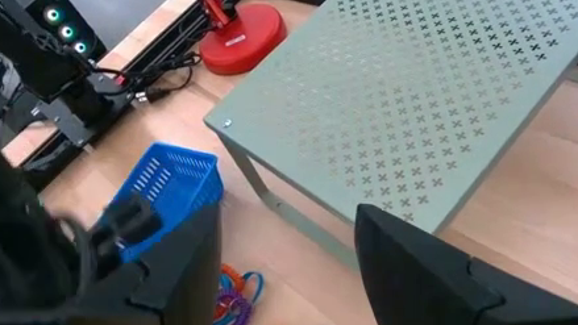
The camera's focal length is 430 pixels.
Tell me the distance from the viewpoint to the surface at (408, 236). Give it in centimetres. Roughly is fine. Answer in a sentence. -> The distance between the lens and the surface at (408, 236) is 9 cm.
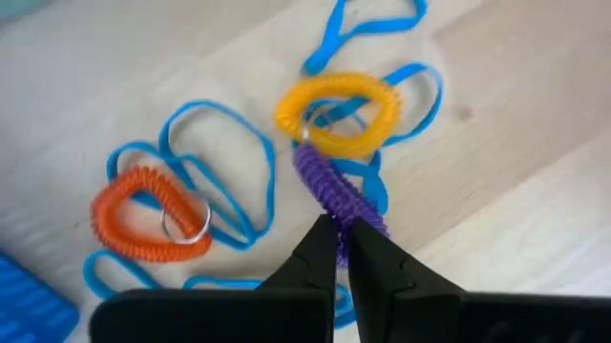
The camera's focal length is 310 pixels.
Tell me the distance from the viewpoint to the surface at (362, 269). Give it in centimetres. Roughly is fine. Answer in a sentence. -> The distance between the lens and the surface at (362, 269) is 8 cm.
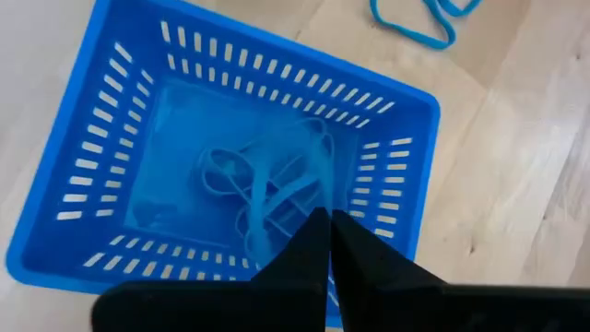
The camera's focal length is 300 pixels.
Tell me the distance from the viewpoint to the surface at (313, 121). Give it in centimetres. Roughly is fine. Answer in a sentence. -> The distance between the lens and the surface at (313, 121) is 19 cm.
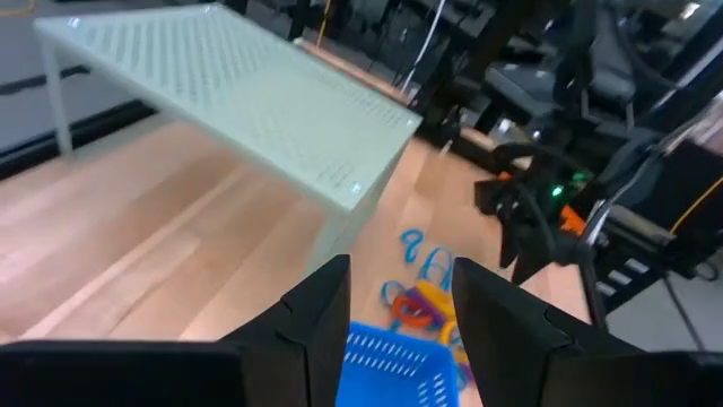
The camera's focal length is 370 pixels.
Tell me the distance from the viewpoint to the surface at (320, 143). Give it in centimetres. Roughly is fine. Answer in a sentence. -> The distance between the lens and the surface at (320, 143) is 35 cm.
